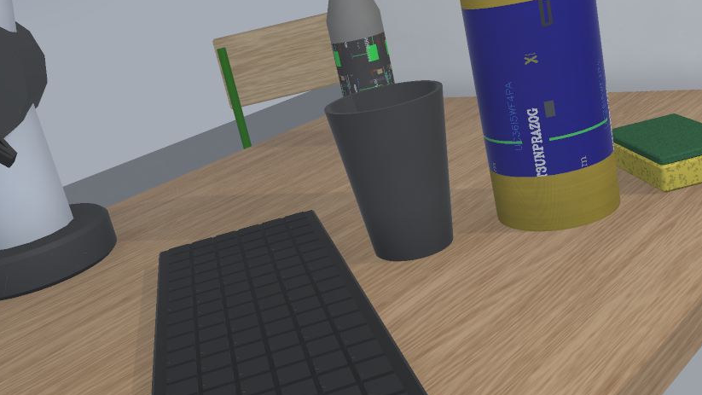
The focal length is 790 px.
The depth of the keyboard at (x=273, y=328) is 451 millimeters.
Along the camera's viewing axis, the cup at (x=397, y=165) is 515 millimeters out.
The vector from the cup at (x=397, y=165) to the keyboard at (x=273, y=328) has a length of 137 millimeters.
From the viewpoint of this photo, the sponge at (x=676, y=152) is 552 millimeters away.
Point (x=603, y=170) sits 533 millimeters from the camera.
A straight line from point (x=455, y=196) to the sponge at (x=676, y=152) would be 176 millimeters long.
The range from the camera to point (x=314, y=241) is 577 millimeters.
